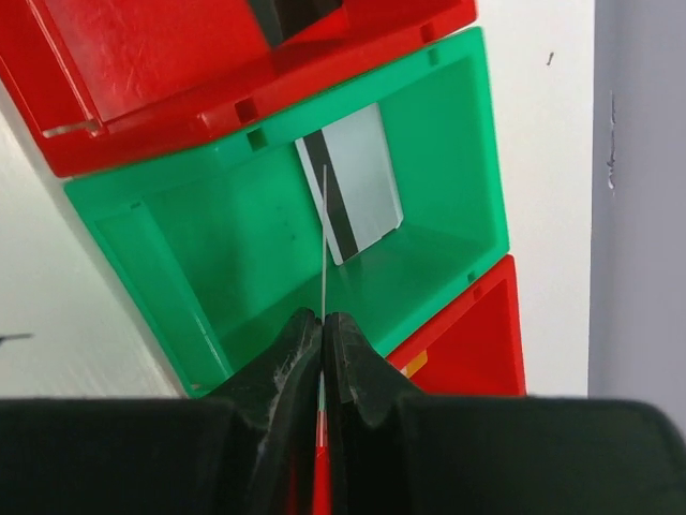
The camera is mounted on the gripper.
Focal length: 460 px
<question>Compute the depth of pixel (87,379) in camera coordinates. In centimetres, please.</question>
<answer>Approximately 21.3 cm.</answer>
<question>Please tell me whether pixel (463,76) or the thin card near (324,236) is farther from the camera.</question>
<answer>The thin card near (324,236).</answer>
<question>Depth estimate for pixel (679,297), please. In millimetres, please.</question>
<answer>Approximately 490 mm.</answer>
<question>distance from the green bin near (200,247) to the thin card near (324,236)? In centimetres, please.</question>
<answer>Approximately 7.2 cm.</answer>
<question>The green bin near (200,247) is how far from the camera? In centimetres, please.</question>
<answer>Approximately 22.9 cm.</answer>
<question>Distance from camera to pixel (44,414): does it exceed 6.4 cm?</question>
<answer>No.</answer>
